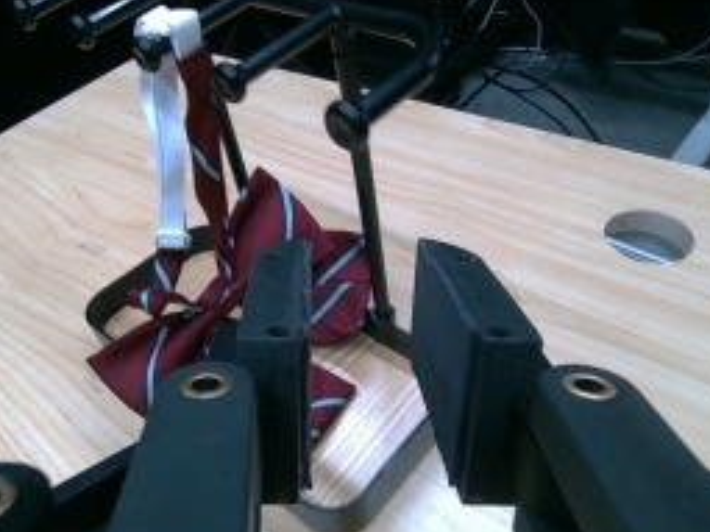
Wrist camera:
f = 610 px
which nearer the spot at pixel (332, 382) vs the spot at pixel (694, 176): spot at pixel (332, 382)
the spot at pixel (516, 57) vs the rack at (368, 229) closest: rack at (368, 229)
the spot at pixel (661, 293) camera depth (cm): 34.9
